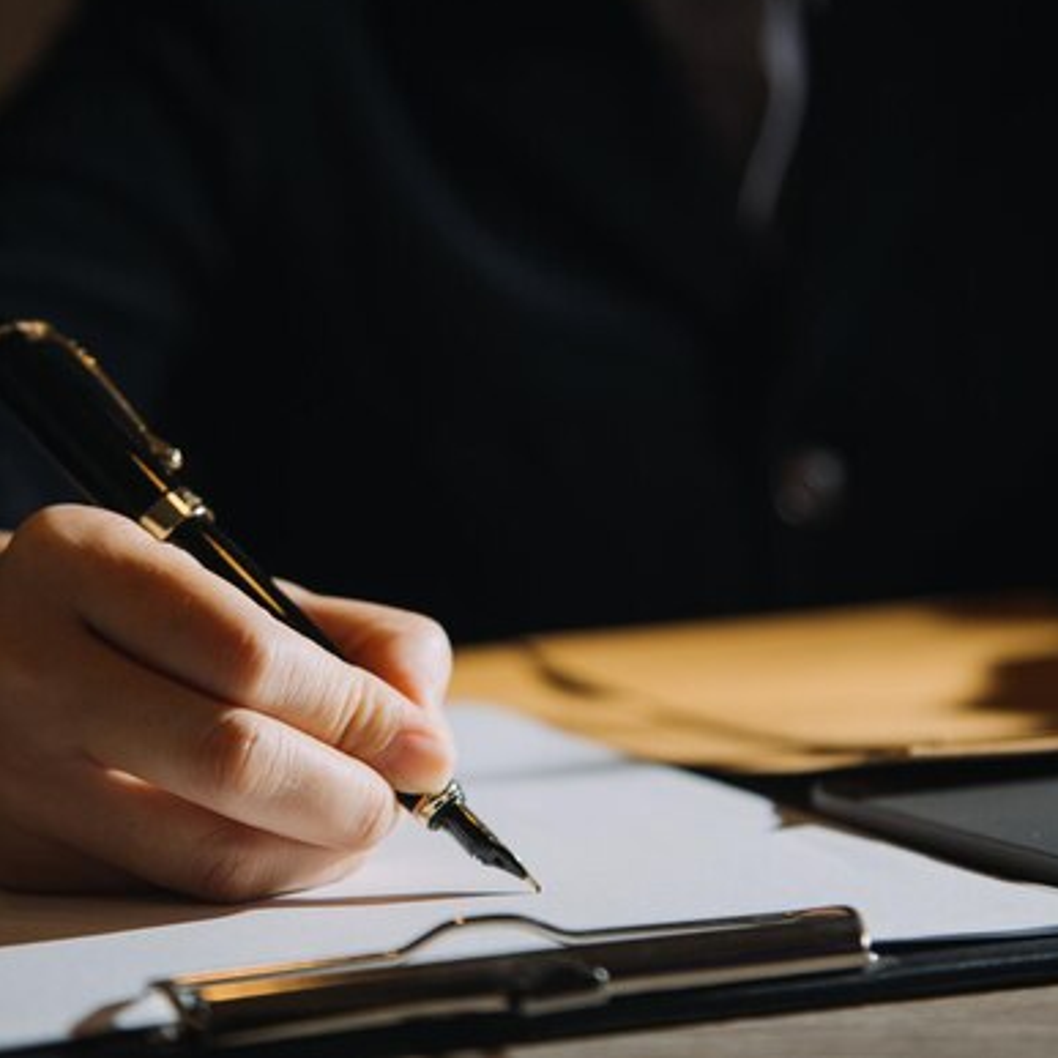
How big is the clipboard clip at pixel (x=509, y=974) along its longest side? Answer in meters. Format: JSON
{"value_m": 0.100}
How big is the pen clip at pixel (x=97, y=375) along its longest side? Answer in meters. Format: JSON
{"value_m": 0.040}
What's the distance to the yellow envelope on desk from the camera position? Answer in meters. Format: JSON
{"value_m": 0.667}
